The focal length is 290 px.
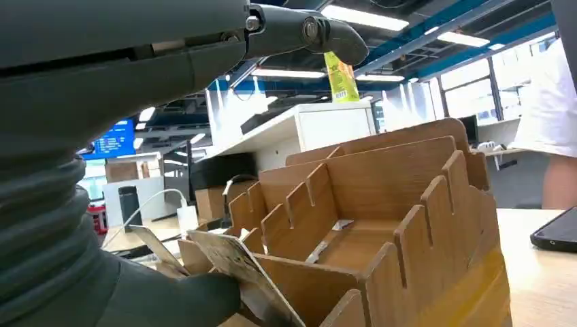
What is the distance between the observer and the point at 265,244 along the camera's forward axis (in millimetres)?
220

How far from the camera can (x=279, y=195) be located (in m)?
0.314

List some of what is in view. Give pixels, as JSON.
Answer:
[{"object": "worn card", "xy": [227, 259]}, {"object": "box", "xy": [408, 205]}]

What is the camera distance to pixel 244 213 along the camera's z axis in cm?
31.6
